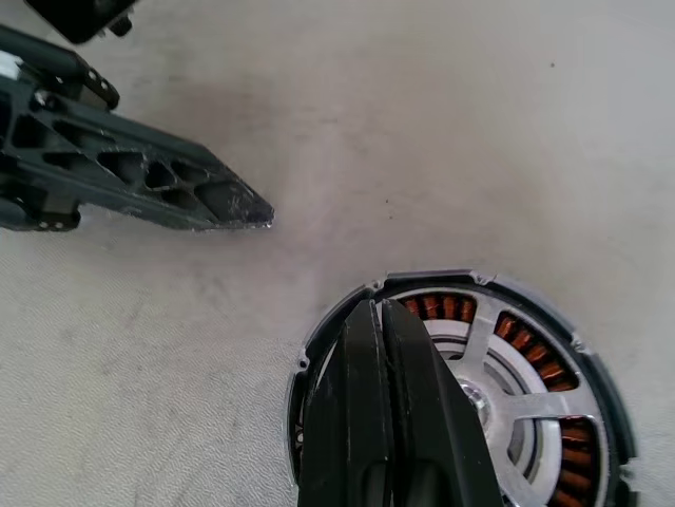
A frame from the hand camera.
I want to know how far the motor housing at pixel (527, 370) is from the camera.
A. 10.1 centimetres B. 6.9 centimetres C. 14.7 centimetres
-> A. 10.1 centimetres
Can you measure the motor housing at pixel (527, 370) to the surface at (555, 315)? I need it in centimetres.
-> 1.6 centimetres
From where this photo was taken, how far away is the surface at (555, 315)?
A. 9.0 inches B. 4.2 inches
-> B. 4.2 inches
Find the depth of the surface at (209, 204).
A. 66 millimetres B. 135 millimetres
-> B. 135 millimetres
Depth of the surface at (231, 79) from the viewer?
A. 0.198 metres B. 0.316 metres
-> A. 0.198 metres
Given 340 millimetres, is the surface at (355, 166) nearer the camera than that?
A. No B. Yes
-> B. Yes
